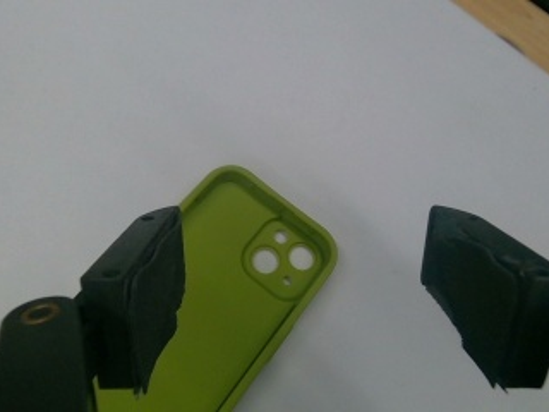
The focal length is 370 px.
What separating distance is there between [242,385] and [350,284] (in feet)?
0.228

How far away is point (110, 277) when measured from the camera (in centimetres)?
6.5

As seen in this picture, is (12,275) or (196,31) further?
(196,31)

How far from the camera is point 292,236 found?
189 mm

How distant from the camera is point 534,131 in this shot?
0.805 ft

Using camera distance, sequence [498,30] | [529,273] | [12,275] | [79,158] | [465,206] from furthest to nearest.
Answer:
[498,30], [465,206], [79,158], [12,275], [529,273]

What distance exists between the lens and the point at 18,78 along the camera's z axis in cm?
20.1

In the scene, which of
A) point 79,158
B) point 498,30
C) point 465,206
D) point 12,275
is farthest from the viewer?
point 498,30

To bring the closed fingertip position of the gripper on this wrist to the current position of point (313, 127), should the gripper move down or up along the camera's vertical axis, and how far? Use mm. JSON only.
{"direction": "up", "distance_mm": 52}

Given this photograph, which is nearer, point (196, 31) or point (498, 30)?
point (196, 31)

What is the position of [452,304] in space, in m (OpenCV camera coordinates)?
(0.042, 0.023, 0.087)

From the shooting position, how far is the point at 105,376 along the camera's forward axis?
0.213 ft

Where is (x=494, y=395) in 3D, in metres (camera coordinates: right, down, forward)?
(0.103, 0.089, 0.174)

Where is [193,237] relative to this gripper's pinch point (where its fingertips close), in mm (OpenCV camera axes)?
(-47, 9, 68)

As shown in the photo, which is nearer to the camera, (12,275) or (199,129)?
(12,275)

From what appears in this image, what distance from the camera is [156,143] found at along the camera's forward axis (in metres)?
0.199

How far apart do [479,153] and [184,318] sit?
0.649ft

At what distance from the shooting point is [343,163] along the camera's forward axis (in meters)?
0.213

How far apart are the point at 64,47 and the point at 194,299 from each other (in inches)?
6.52

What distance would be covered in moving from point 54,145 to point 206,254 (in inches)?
3.87

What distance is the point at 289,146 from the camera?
0.212 m

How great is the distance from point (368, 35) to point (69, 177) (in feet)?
0.688

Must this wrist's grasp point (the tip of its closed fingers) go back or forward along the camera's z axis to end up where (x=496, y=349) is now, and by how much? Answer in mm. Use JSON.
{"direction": "back", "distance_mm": 39}

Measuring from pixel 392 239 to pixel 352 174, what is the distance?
0.042 m

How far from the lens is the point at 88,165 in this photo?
0.188 m

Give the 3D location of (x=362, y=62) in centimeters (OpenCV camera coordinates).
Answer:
(5.8, -9.5, 24.6)

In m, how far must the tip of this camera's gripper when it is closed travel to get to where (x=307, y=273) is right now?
0.076
